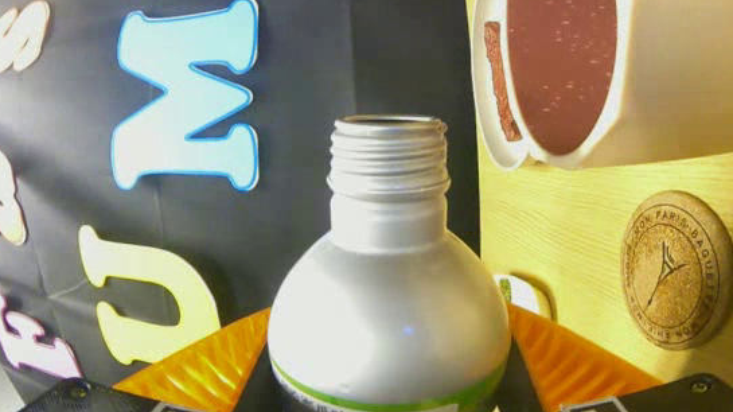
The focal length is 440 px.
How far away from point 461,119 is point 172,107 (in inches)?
18.36

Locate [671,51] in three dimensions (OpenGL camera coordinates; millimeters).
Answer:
(66, 35, -72)

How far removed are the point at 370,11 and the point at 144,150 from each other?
1.506 feet

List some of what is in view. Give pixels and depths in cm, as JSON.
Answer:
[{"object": "round cork coaster", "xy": [678, 269], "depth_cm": 17.8}, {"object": "bottle", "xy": [386, 329], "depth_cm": 9.5}, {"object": "white cup", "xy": [701, 39], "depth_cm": 7.1}]

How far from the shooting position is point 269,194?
2.178ft

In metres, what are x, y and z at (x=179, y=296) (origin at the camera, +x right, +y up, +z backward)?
(-0.320, -0.191, -0.706)

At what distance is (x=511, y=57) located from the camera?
0.148 metres

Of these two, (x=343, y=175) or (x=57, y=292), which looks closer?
(x=343, y=175)

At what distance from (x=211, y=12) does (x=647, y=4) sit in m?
0.730

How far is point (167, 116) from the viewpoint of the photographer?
668mm

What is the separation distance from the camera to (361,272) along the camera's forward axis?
0.101 m

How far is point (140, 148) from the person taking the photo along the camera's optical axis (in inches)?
26.80

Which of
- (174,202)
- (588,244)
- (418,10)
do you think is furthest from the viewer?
(174,202)

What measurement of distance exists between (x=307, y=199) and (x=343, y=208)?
56.3cm

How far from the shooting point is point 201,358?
0.110 metres

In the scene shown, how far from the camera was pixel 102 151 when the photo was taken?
69.3 centimetres

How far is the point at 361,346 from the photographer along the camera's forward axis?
95 millimetres

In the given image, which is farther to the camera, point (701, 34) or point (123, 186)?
point (123, 186)
